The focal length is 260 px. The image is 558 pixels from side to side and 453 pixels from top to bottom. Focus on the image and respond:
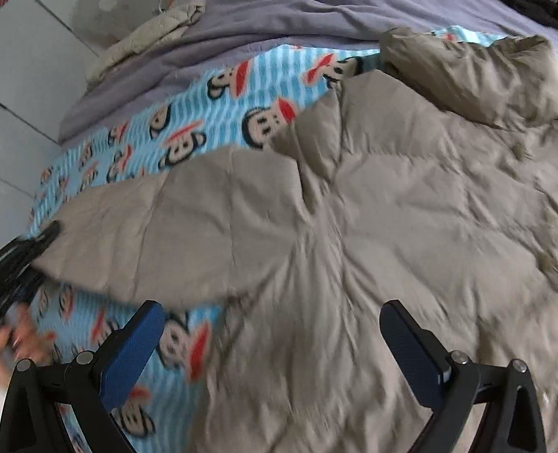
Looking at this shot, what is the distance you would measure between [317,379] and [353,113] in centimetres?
19.1

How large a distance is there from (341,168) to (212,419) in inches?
8.11

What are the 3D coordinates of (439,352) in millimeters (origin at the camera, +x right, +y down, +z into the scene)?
(52, 41, 64)

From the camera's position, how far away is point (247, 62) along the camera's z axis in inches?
11.90

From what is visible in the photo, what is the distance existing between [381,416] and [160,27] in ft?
2.634

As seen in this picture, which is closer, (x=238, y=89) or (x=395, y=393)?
(x=395, y=393)

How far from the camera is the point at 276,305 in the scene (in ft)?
0.545

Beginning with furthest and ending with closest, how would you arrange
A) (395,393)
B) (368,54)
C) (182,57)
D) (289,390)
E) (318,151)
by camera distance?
(182,57)
(368,54)
(318,151)
(289,390)
(395,393)

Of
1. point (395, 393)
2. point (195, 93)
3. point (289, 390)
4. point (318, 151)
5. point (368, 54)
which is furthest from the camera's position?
point (195, 93)

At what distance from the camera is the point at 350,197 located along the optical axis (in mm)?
163

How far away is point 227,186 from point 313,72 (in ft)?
0.594

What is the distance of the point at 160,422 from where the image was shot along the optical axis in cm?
17.9

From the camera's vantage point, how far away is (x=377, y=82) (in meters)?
0.185

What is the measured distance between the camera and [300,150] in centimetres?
19.0

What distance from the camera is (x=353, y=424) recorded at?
115 mm

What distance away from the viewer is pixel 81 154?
0.432 meters

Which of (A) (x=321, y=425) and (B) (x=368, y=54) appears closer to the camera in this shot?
(A) (x=321, y=425)

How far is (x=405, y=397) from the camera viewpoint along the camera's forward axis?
0.111 meters

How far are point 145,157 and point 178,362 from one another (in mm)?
268

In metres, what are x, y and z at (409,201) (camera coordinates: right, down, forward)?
(0.083, -0.016, 0.149)

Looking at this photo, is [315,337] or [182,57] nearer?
[315,337]

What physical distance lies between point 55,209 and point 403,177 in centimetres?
61.8

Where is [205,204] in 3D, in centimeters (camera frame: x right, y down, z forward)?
(-6.3, -1.9, 21.5)
